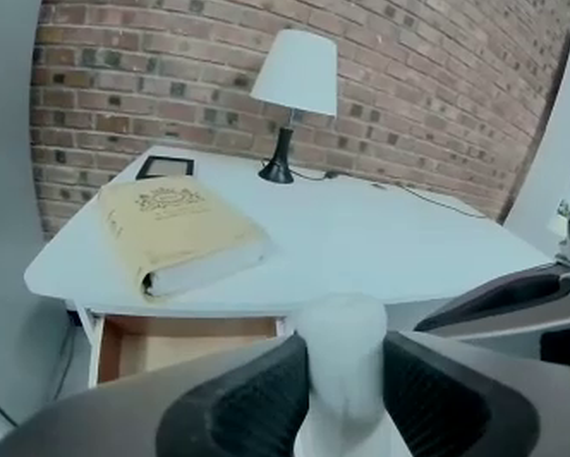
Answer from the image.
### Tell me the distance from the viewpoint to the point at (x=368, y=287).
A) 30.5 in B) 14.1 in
B

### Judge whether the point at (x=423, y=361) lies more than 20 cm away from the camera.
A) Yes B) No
B

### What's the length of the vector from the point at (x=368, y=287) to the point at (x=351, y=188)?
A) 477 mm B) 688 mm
A

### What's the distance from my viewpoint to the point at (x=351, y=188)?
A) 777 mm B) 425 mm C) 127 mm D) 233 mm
A

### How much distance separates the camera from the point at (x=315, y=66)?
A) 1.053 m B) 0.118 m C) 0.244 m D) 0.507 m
D

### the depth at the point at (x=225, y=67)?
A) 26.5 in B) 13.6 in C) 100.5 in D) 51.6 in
A

